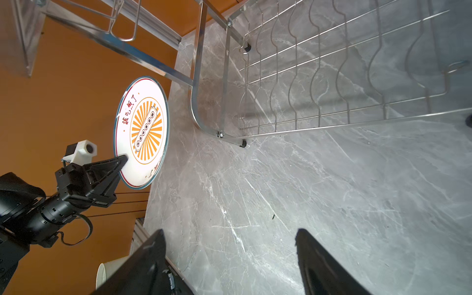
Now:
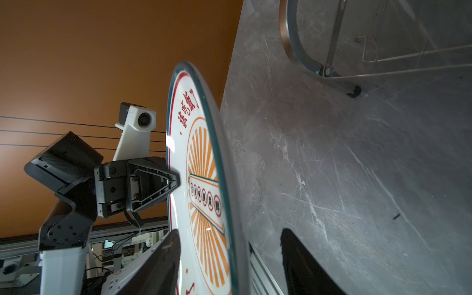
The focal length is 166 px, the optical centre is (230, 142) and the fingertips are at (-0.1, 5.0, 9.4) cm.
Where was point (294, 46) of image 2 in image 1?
[199, 123]
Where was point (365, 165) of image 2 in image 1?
[255, 189]
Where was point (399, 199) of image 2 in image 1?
[272, 205]
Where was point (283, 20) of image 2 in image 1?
[190, 108]
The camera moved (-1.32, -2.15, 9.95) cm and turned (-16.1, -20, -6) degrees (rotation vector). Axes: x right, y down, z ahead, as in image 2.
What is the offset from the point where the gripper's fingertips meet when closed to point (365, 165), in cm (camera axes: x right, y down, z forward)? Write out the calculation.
Same point in image 1: (255, 189)
Lens distortion: small
With the camera's turn undone = (255, 189) rotated by (16.1, 20, 6) degrees = (315, 149)
Parallax in x = 315 - 365 = -50 px
Pixels from centre = 315 - 230 = 85 px
Depth = (focal length * move right - pixels from centre * move ahead) / parallax = (166 * (-1.32) - 85 * 9.95) / (-50) = (-219.12 - 845.75) / (-50) = -1064.87 / (-50) = 21.3 cm
Right of the camera: about 17.4 cm
Down from the camera: about 2.7 cm
From the fingertips = (right, down, depth) - fingertips = (17.4, 2.7, 21.3) - (-0.1, 5.0, 9.4) = (17.5, -2.3, 11.9) cm
Is that point where the fingertips would close? no
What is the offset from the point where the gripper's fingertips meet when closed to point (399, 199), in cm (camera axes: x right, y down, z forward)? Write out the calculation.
Same point in image 1: (272, 205)
Lens distortion: small
With the camera's turn undone = (272, 205) rotated by (16.1, 20, 6) degrees = (331, 168)
Parallax in x = 331 - 399 = -68 px
Pixels from centre = 331 - 230 = 101 px
Depth = (focal length * move right - pixels from centre * move ahead) / parallax = (166 * (-1.32) - 101 * 9.95) / (-68) = (-219.12 - 1004.95) / (-68) = -1224.07 / (-68) = 18.0 cm
Right of the camera: about 18.4 cm
Down from the camera: about 5.7 cm
From the fingertips = (right, down, depth) - fingertips = (18.4, 5.7, 18.0) - (-0.1, 5.0, 9.4) = (18.5, 0.7, 8.6) cm
Is that point where the fingertips would close? no
